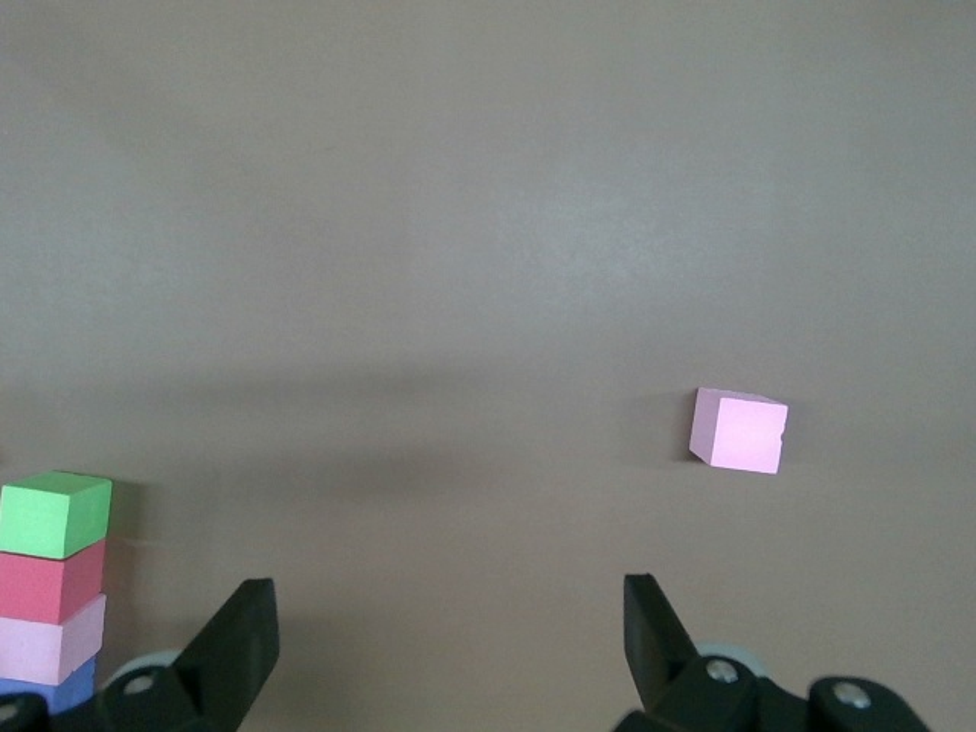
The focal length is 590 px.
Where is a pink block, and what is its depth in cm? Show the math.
Location: (737, 427)
Endpoints: (692, 424), (781, 437)
Apparent size = sqrt((781 - 692)^2 + (437 - 424)^2) = 90 px
Actual size: about 7.6 cm
Depth = focal length * actual size / apparent size = 590 * 7.6 / 90 = 49.8 cm
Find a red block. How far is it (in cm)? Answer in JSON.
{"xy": [41, 590], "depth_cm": 51.8}
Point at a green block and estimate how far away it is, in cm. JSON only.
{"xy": [52, 511], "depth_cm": 51.2}
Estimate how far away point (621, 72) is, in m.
0.528
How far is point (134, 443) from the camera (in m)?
0.572
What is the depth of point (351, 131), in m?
0.536
